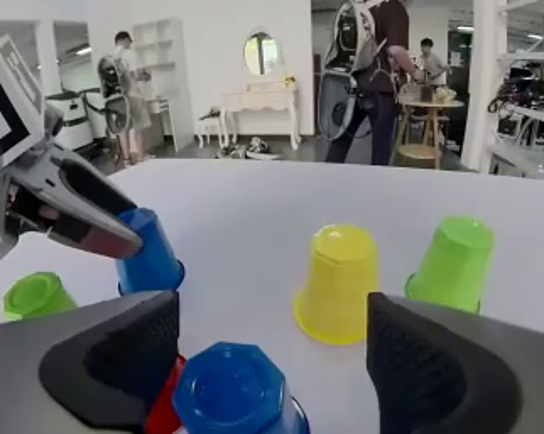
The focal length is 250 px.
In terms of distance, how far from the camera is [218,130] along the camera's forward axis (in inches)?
136.67

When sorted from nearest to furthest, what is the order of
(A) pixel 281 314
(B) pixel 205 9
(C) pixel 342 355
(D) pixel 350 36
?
(C) pixel 342 355
(A) pixel 281 314
(D) pixel 350 36
(B) pixel 205 9

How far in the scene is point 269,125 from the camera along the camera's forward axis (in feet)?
11.762

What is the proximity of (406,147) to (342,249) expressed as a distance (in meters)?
2.364

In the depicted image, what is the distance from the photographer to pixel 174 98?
342.2 centimetres

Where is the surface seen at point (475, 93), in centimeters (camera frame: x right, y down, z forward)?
(199.8, -111.2, 190.0)

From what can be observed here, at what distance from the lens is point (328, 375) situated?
7.19 inches

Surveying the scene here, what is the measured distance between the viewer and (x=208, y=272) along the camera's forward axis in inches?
11.32

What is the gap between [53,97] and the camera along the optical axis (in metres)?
2.670

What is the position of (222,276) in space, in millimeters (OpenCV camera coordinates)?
(-54, 66, 282)

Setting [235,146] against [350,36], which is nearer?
[350,36]

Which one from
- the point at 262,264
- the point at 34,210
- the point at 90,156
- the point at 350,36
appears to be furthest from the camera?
the point at 90,156

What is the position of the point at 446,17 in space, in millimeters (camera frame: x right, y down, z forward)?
(3912, -4183, 3870)

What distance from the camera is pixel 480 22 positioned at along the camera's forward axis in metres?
1.542

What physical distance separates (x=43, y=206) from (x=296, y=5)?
3.678m

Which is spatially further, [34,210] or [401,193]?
[401,193]

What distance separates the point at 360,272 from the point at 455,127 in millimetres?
3934

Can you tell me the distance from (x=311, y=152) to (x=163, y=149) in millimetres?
2267

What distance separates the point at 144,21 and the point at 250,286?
454.9 centimetres

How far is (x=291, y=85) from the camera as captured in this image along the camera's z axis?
9.512 ft

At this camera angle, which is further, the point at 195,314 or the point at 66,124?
the point at 66,124

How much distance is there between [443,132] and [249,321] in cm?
379.7

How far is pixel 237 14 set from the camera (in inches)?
109.64
